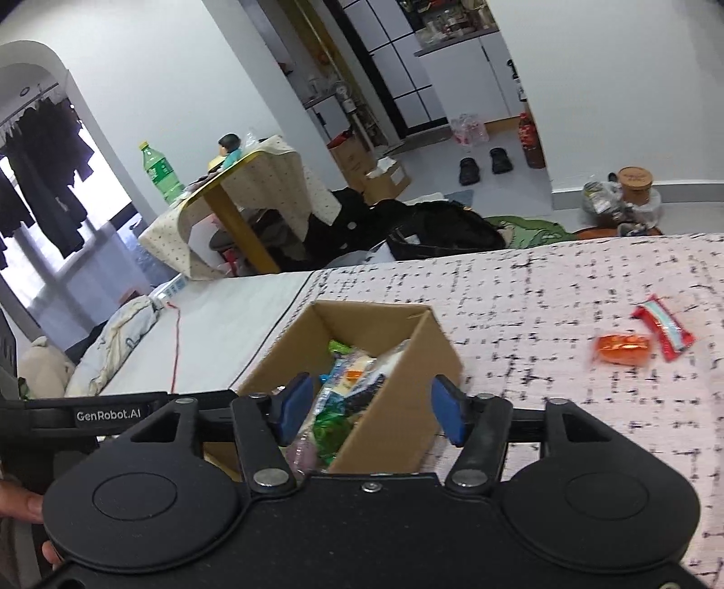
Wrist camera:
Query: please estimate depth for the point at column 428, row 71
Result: The point at column 428, row 71 sits about 2032 mm away.
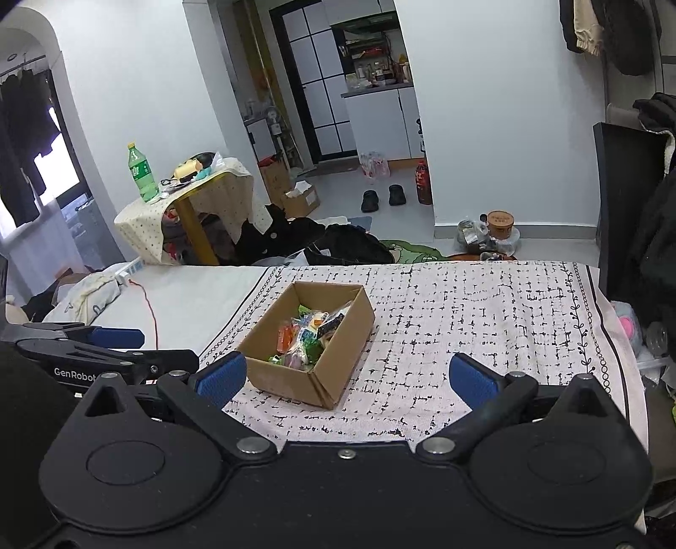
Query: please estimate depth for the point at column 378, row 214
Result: The point at column 378, row 214 sits about 2016 mm away.
